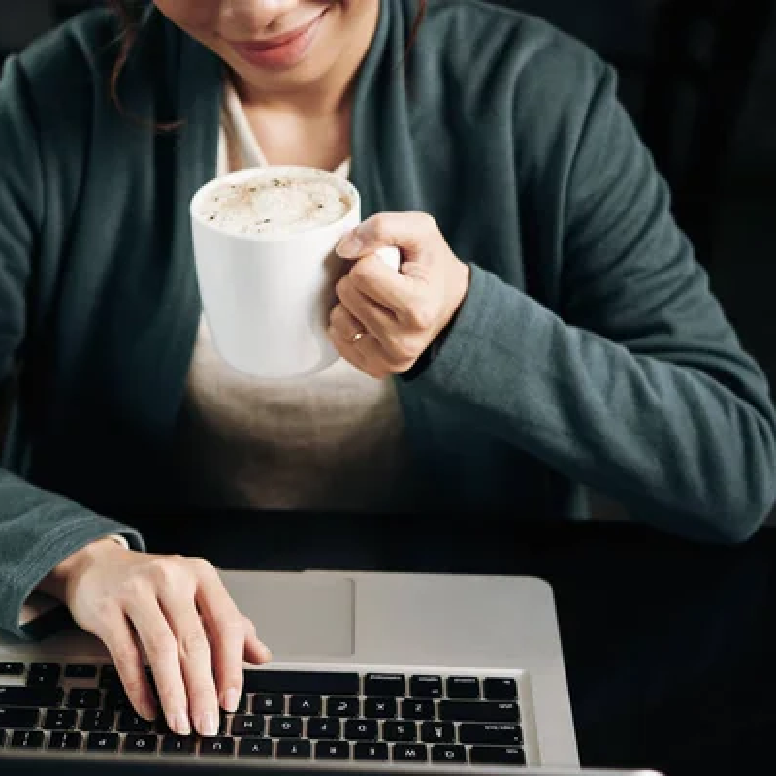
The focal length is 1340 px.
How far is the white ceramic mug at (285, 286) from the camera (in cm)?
87.4
